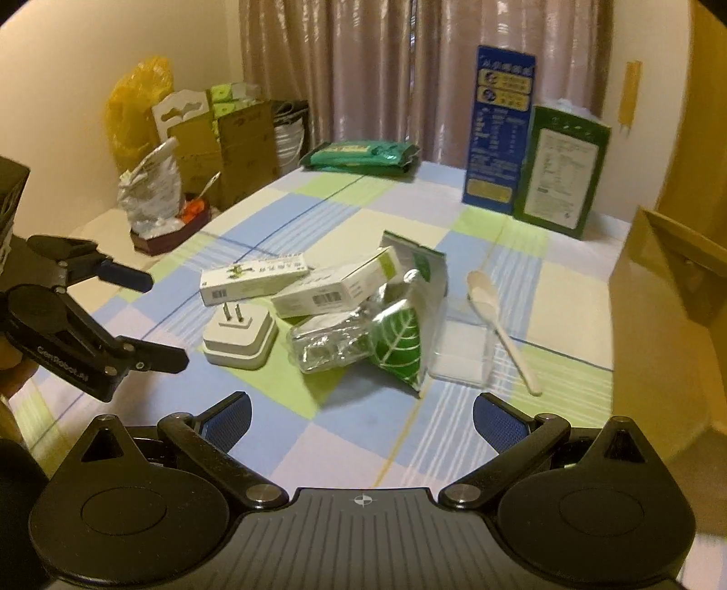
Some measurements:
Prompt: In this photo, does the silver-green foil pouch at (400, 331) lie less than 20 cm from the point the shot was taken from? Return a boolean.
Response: False

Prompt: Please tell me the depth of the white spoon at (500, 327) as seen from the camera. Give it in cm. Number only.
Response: 33.3

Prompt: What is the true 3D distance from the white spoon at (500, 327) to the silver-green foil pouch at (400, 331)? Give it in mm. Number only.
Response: 119

